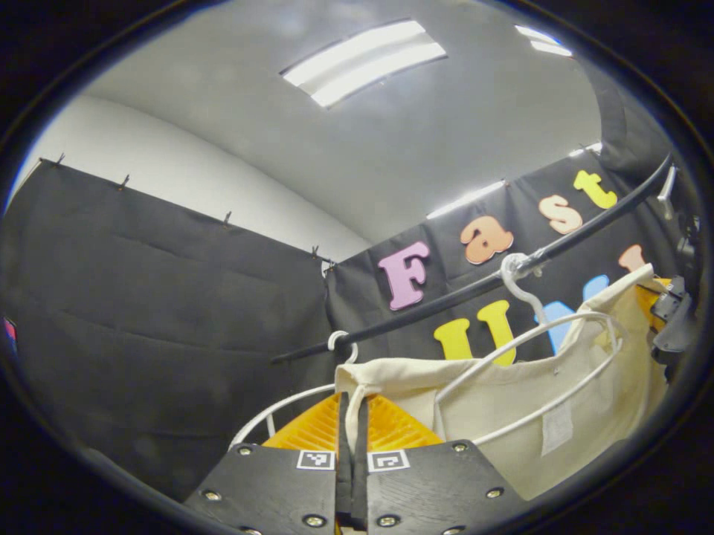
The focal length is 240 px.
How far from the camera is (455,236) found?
1.088 metres

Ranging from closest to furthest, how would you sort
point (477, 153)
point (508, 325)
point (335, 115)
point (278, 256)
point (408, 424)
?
point (408, 424) < point (508, 325) < point (278, 256) < point (335, 115) < point (477, 153)

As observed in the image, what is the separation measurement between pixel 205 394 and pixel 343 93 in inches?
79.60

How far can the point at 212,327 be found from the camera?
2.451 feet

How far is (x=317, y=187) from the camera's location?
2.251m

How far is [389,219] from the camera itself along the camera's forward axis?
8.950ft

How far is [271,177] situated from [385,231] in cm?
153.7

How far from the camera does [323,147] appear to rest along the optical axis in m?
1.825

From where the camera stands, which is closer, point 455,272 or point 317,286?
point 455,272

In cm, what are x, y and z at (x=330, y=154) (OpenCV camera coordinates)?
(-22.9, -114.8, 190.9)

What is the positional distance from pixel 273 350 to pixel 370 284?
0.632 meters

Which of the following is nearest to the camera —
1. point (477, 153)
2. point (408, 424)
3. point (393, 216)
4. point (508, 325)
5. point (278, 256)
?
point (408, 424)

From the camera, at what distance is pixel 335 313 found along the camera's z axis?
50.82 inches

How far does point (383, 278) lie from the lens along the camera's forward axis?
1.238 metres

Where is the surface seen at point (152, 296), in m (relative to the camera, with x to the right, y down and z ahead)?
(-0.725, 0.113, 0.610)

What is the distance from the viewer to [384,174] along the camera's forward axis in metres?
2.152

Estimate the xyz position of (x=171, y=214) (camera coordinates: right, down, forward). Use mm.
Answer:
(-871, -290, 846)

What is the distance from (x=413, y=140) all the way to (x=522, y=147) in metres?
1.147

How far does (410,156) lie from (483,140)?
0.753m

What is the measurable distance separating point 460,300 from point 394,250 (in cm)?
102.8

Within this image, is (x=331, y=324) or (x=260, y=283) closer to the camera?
(x=260, y=283)

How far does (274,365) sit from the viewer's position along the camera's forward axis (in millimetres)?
471
